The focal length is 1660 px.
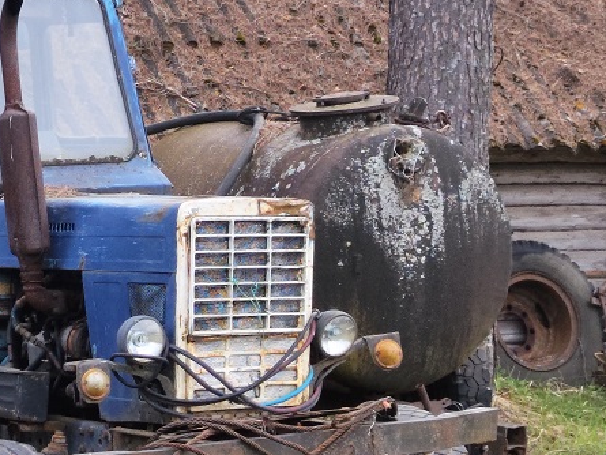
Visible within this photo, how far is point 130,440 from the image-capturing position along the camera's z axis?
590 centimetres

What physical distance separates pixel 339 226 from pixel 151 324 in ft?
5.68

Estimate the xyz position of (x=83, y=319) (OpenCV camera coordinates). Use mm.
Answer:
(-818, 343, 6181)

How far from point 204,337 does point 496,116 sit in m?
8.57

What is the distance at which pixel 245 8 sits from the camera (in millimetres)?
13867

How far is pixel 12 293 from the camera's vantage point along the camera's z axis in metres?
6.45

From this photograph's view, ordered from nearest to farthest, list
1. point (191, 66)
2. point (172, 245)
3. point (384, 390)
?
1. point (172, 245)
2. point (384, 390)
3. point (191, 66)

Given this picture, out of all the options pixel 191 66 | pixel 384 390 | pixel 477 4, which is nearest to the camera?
pixel 384 390

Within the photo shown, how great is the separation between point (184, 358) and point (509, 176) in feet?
30.0

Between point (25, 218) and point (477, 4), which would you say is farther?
point (477, 4)

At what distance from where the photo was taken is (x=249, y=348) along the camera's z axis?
603 cm

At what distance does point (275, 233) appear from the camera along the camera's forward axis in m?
6.05

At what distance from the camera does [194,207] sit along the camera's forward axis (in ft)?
19.1

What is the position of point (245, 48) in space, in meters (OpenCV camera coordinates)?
(-0.47, -1.44, 13.54)

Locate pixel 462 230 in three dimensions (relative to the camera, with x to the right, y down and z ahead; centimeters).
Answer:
(71, 2, 760)

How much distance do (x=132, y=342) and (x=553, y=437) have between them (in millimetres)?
5831

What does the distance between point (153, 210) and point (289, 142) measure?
7.10ft

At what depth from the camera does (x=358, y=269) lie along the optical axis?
7289mm

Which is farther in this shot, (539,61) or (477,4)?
(539,61)

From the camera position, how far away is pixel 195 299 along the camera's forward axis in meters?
5.85

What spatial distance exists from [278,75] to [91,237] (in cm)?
759

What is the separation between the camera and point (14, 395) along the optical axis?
20.1 feet

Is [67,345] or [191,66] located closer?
[67,345]
